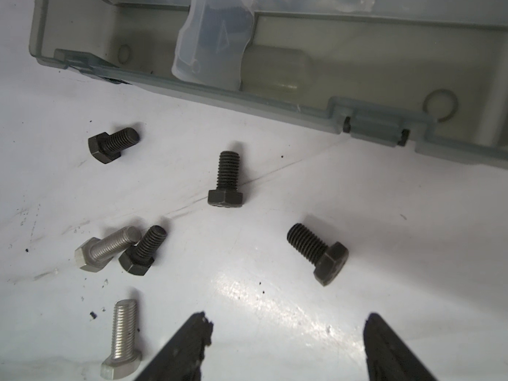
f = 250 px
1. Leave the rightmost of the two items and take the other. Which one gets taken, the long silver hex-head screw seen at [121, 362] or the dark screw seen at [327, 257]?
the long silver hex-head screw
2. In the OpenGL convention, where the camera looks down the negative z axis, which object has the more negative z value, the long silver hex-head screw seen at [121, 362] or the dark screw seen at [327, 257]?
the long silver hex-head screw
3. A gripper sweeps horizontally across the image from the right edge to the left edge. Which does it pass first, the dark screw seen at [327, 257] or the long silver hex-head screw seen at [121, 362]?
the dark screw
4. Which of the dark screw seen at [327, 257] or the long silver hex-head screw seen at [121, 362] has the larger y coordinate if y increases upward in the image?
the dark screw
